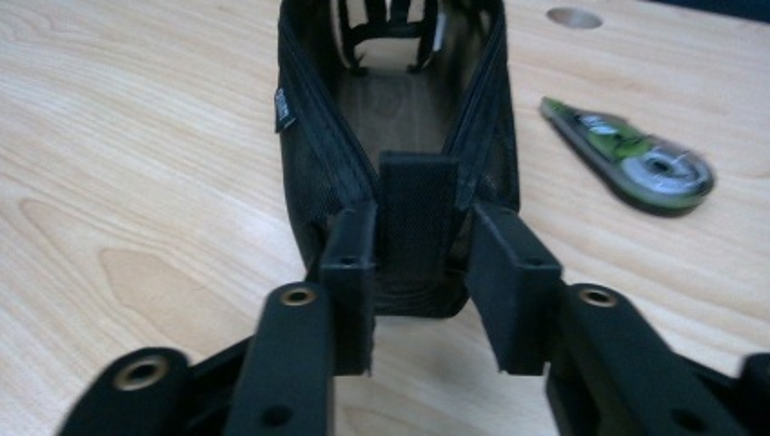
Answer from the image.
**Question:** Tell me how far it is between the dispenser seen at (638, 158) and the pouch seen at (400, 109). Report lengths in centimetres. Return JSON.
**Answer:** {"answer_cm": 13.3}

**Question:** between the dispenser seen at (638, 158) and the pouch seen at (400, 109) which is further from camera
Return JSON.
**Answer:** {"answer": "pouch"}

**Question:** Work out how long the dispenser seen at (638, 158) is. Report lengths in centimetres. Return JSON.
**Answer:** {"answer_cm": 8.7}

